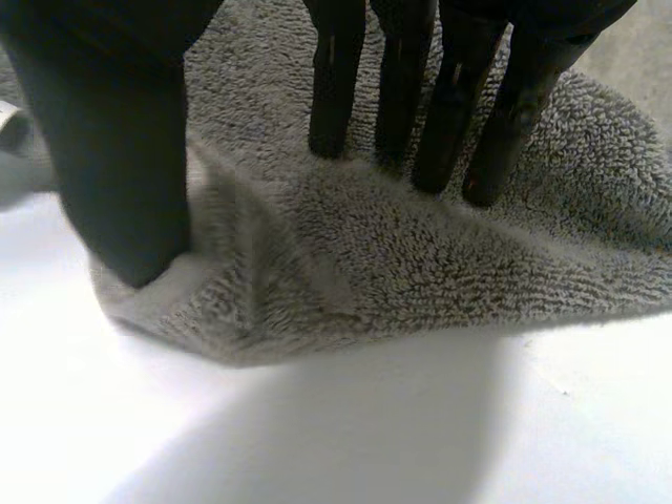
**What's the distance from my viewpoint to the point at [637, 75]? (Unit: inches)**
Roughly 22.1 inches

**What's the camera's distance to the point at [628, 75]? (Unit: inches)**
Roughly 22.3 inches

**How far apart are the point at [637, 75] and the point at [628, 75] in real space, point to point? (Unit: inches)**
Roughly 0.4 inches

